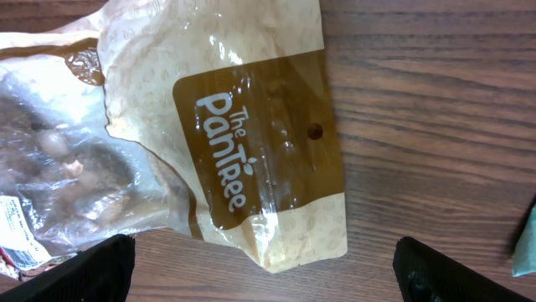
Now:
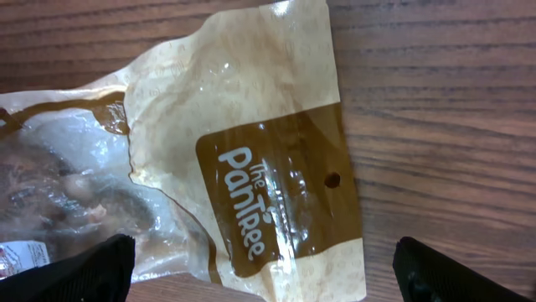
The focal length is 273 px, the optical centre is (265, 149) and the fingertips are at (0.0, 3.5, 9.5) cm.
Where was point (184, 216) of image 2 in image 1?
[164, 171]
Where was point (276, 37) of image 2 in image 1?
out of view
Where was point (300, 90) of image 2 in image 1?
[282, 33]
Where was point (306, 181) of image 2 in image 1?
[289, 132]
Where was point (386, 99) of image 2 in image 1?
[371, 48]
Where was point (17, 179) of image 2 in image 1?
out of view
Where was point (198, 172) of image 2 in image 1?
[175, 118]
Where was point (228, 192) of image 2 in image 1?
[207, 139]
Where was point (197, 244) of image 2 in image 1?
[177, 198]
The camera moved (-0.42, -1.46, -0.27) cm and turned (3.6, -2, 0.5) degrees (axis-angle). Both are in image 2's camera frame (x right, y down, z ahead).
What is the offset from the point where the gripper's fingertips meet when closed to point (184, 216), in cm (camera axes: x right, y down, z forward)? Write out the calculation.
Match in image 1: (164, 171)
Lens distortion: small
With the camera's turn undone = (164, 171) rotated by (-3.6, 2, -0.5) degrees = (174, 189)
Parallax in y = 189 − 216 = -27 px
Pixels from centre = 189 − 149 = 40 px
Depth = (focal length × move down − pixels from centre × move ahead) / parallax = (273 × (-1.46) − 40 × (-0.27)) / (-27) = (-398.58 − (-10.8)) / (-27) = -387.78 / (-27) = 14.4 cm
Right of the camera = (x − centre x) × depth / focal length = (184 − 265) × 14.4 / 273 = -4.3 cm
Down from the camera = (y − centre y) × depth / focal length = (216 − 149) × 14.4 / 273 = 3.5 cm
From the fingertips = (right, down, depth) − fingertips = (-4.3, 3.5, 14.4) − (0.0, 3.5, 9.5) = (-4.3, 0.0, 4.9) cm
Between the fingers? no
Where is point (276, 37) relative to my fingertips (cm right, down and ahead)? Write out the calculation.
Match in image 1: out of view, so can't triangulate
Depth ≈ 11.4 cm
Right of the camera = (x − centre x) × depth / focal length = (276 − 265) × 11.4 / 273 = 0.5 cm
Down from the camera = (y − centre y) × depth / focal length = (37 − 149) × 11.4 / 273 = -4.7 cm
From the fingertips = (right, down, depth) − fingertips = (0.5, -4.7, 11.4) − (0.0, 3.5, 9.5) = (0.5, -8.2, 1.9) cm
Between the fingers? no
